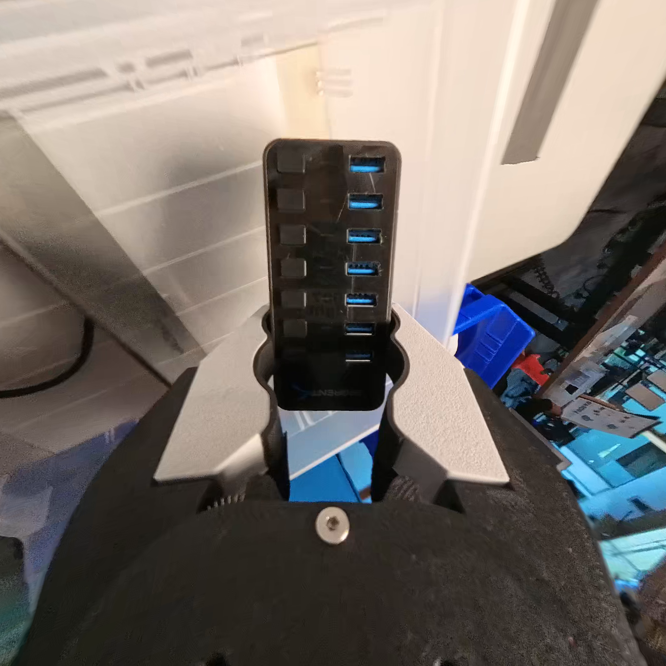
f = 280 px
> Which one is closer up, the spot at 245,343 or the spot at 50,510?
the spot at 245,343
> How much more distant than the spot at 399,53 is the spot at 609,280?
~116.6 centimetres
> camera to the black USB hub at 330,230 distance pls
~10.5 centimetres
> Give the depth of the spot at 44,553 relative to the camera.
~17.6 centimetres
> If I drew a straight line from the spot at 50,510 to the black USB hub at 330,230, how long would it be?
~26.4 centimetres
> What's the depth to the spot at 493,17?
~7.4 centimetres
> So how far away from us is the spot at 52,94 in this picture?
~10.9 centimetres
